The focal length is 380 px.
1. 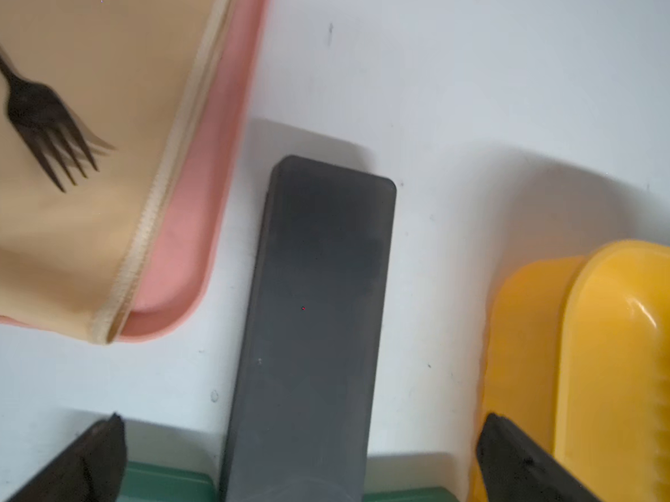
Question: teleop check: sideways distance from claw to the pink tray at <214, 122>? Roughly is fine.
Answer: left: 0.05 m

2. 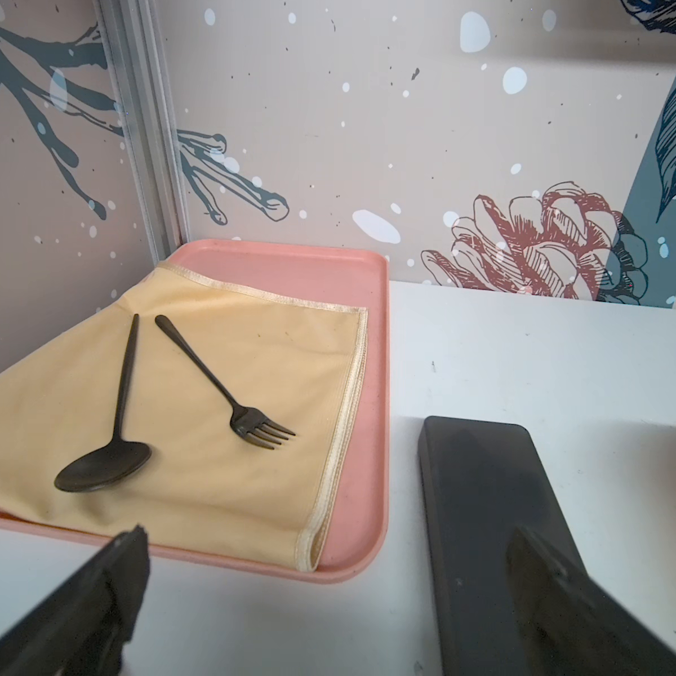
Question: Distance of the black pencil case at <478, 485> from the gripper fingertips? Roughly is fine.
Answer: about 0.15 m

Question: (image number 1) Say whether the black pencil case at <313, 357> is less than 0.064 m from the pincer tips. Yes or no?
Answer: no

